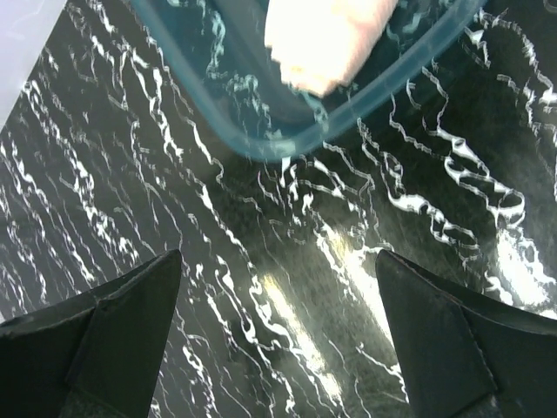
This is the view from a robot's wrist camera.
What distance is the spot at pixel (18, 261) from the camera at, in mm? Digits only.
698
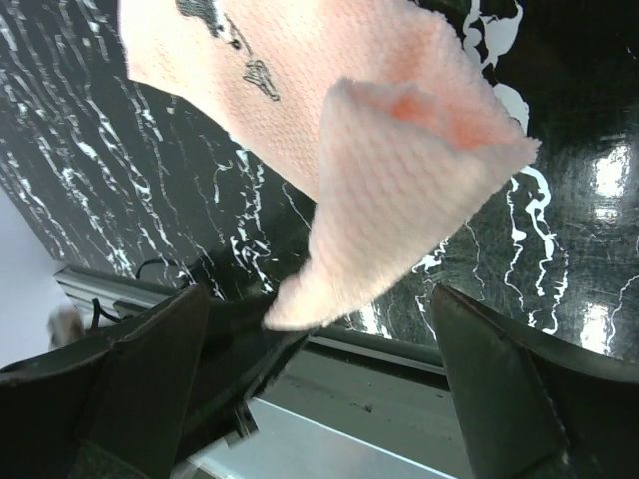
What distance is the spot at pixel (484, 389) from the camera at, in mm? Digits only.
101
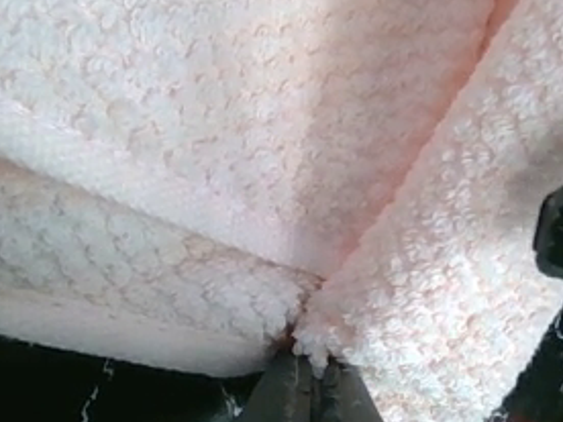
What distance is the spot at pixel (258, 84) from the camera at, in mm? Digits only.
127
